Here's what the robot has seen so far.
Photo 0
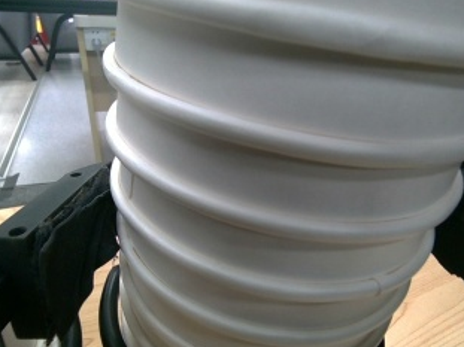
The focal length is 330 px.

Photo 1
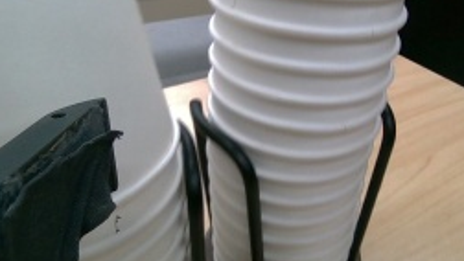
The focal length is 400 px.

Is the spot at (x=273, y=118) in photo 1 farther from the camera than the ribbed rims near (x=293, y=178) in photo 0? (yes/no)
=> yes
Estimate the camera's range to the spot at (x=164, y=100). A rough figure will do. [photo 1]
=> approximately 16 cm
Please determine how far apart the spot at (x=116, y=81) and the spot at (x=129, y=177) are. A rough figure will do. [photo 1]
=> approximately 3 cm
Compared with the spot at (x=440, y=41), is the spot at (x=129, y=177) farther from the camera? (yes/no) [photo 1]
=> no
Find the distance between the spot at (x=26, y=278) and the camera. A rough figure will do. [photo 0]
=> approximately 6 cm
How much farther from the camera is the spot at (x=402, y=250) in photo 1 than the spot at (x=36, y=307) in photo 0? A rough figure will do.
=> 22 cm
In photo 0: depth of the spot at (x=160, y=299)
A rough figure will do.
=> approximately 6 cm
